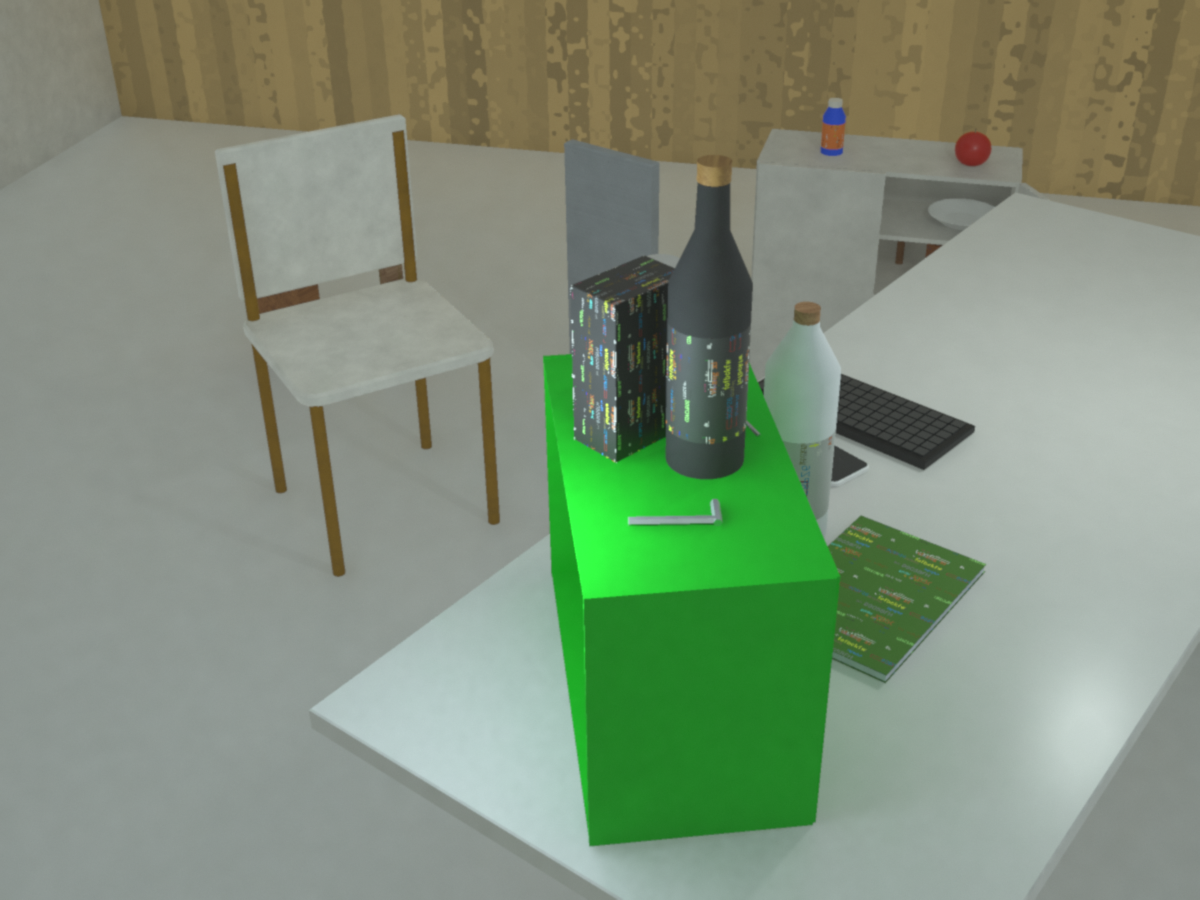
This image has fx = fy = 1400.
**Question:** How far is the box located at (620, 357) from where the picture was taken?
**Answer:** 1.30m

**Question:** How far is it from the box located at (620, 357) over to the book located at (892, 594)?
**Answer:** 0.53m

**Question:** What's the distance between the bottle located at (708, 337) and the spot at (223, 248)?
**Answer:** 3.62m

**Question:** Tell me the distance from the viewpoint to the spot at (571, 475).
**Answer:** 1.34m

